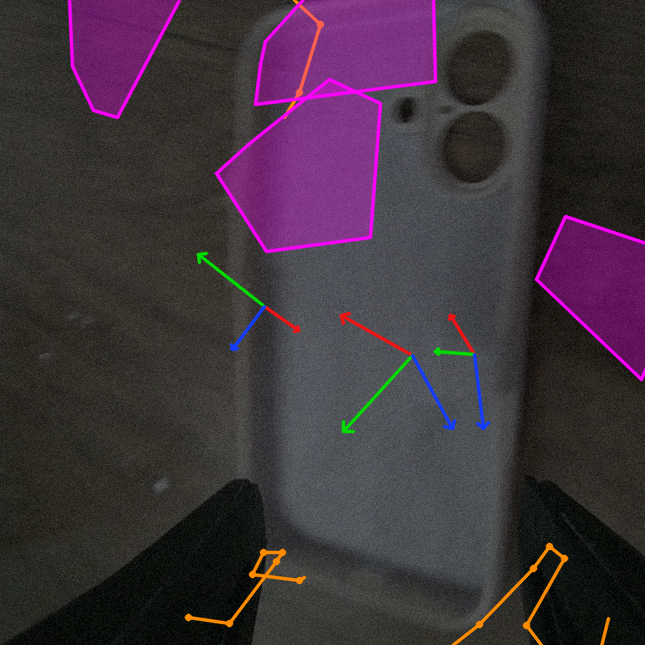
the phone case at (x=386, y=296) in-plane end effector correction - 0.001 meters to the left, 0.020 meters up
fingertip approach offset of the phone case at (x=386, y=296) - 0.055 meters
